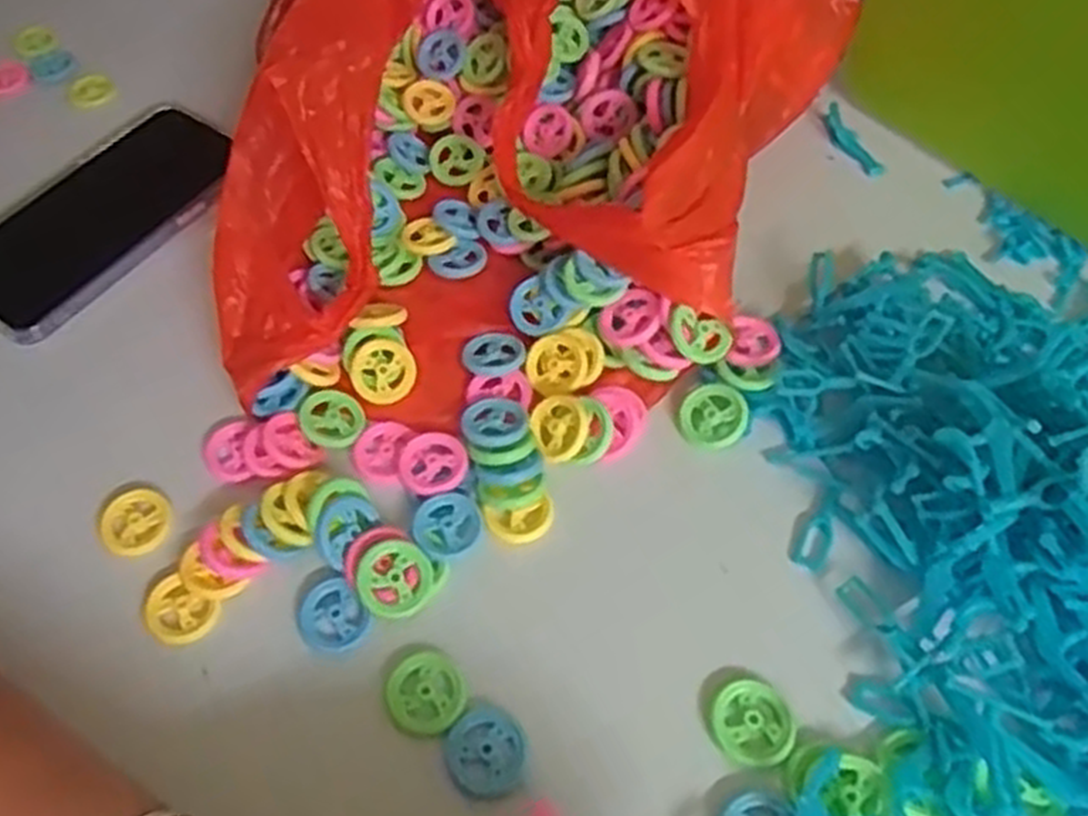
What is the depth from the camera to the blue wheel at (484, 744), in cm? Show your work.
Edges: (484, 700), (484, 801)
Physical size parallel to the image plane ~ 3.6 cm
Size in pixels = 801 - 700 = 101 px
Focal length ~ 970 px
Distance = focal length * physical size / size in pixels = 970 * 3.6 / 101 = 34.6 cm
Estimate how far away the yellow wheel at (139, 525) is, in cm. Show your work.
Edges: (97, 520), (173, 520)
Physical size parallel to the image plane ~ 3.2 cm
Size in pixels = 173 - 97 = 76 px
Distance = focal length * physical size / size in pixels = 970 * 3.2 / 76 = 40.8 cm
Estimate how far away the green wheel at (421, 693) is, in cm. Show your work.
Edges: (426, 647), (426, 738)
Physical size parallel to the image plane ~ 3.4 cm
Size in pixels = 738 - 647 = 91 px
Distance = focal length * physical size / size in pixels = 970 * 3.4 / 91 = 36.2 cm
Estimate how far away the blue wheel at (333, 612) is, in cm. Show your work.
Edges: (333, 572), (333, 653)
Physical size parallel to the image plane ~ 3.2 cm
Size in pixels = 653 - 572 = 81 px
Distance = focal length * physical size / size in pixels = 970 * 3.2 / 81 = 38.3 cm
